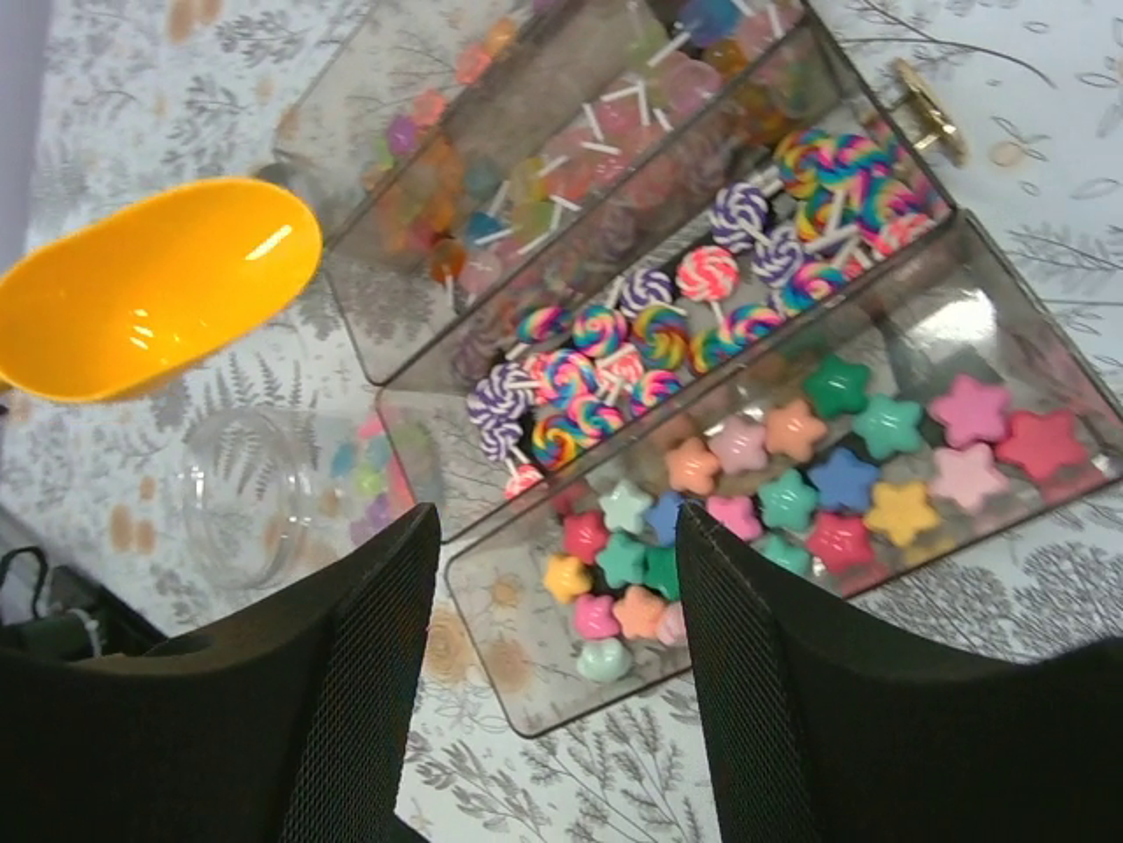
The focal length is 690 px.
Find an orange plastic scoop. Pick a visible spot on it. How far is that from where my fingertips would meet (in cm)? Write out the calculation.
Where the fingertips would meet: pixel (555, 518), depth ≈ 14.9 cm
Orange plastic scoop: pixel (146, 290), depth ≈ 24.3 cm
Ahead = object depth - fingertip depth = 24.3 - 14.9 = 9.4 cm
Right of the fingertips ≈ -14.7 cm
Down from the fingertips ≈ -6.8 cm
Straight-line distance = √(ahead² + right² + down²) = √(9.4² + (-14.7)² + (-6.8)²) = 18.7 cm
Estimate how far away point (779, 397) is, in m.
0.27
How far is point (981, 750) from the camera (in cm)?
4.6
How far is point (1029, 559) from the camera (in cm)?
22.9
